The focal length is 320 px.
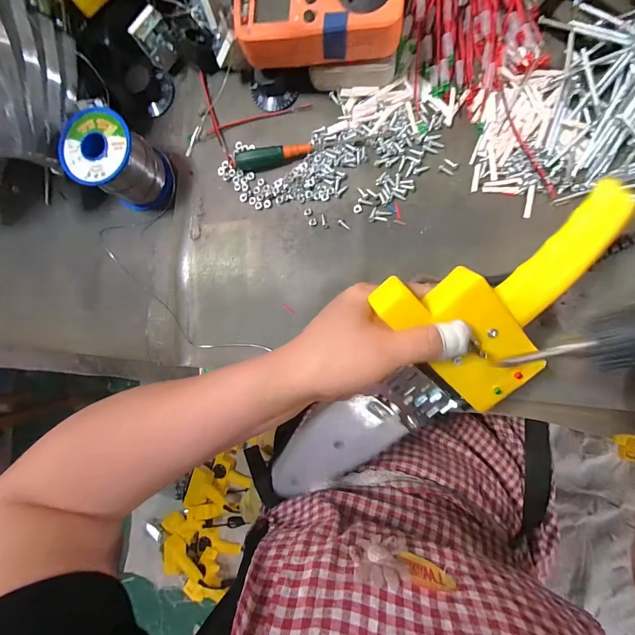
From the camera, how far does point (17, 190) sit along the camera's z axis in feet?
1.152

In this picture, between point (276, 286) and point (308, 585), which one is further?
point (276, 286)

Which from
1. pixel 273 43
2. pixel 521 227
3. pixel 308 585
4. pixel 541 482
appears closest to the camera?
pixel 308 585

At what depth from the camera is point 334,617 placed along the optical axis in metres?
0.163

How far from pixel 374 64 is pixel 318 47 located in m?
0.050

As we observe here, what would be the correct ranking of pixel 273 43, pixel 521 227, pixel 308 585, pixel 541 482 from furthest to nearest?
pixel 541 482 → pixel 521 227 → pixel 273 43 → pixel 308 585

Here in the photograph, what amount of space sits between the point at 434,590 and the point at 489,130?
0.344m

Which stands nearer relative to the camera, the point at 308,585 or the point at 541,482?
the point at 308,585

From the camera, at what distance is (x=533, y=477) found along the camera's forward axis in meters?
0.357

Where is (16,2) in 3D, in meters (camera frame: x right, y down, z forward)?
(-0.240, -0.252, 0.254)

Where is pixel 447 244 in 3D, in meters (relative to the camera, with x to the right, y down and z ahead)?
(0.115, -0.065, 0.281)

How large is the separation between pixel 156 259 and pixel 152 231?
0.030 m

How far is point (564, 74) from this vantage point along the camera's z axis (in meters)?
0.265

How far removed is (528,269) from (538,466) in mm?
272

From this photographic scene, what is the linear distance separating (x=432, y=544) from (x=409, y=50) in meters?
0.391

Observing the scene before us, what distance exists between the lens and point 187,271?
1.029 ft

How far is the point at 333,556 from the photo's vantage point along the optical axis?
7.71 inches

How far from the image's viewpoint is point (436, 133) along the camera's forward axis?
284 mm

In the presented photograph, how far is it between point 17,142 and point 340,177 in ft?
0.931

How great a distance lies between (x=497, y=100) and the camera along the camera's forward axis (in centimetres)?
27.2

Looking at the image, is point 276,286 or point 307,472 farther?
point 276,286

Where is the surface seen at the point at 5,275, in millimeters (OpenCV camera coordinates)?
(-362, -49, 369)

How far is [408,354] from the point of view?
18.3 centimetres
